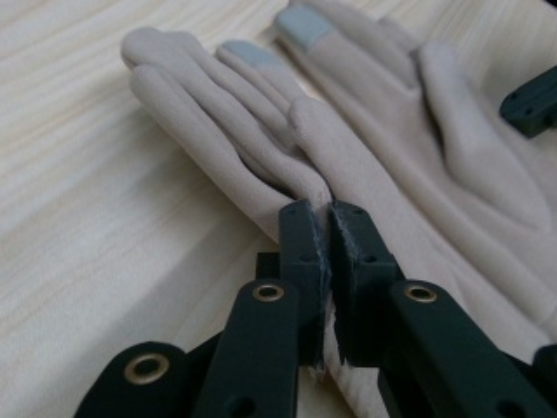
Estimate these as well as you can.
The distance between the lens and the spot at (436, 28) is 25.5 cm.
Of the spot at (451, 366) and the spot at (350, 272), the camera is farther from the spot at (350, 272).
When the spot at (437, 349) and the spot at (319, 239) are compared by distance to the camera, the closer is the spot at (437, 349).
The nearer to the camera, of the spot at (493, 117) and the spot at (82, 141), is the spot at (82, 141).
